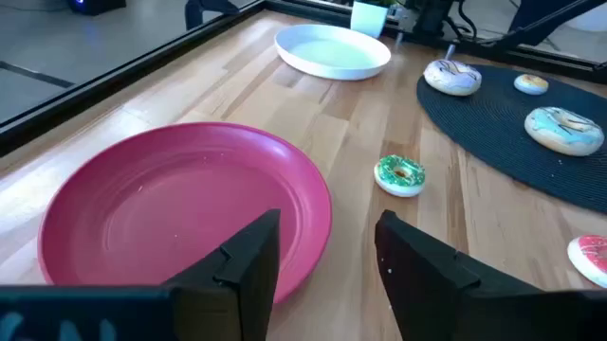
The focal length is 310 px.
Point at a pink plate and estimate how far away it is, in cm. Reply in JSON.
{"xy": [175, 188], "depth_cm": 26.3}
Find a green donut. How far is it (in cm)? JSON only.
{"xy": [393, 162], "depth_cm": 30.5}
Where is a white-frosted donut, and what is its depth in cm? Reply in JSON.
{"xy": [451, 77], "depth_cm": 45.0}
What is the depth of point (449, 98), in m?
0.457
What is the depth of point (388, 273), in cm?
9.2
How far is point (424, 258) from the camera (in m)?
0.071
